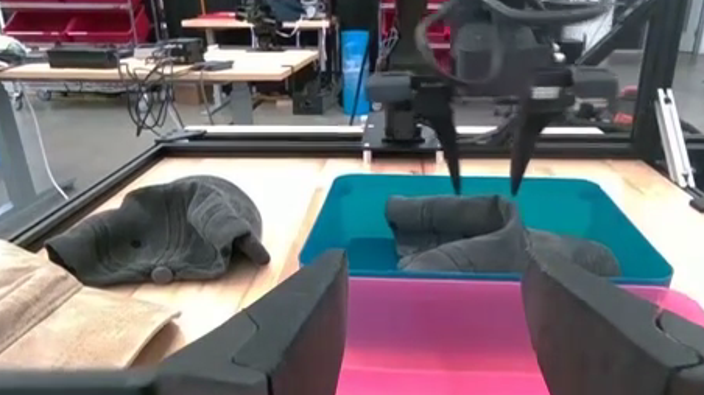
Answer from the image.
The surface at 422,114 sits 0.379 m from the camera.
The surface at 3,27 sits 4.341 m from the camera.
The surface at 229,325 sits 0.072 m from the camera.
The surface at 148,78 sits 2.120 m from the camera.
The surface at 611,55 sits 0.730 m from the camera.
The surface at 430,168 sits 0.759 m from the camera.
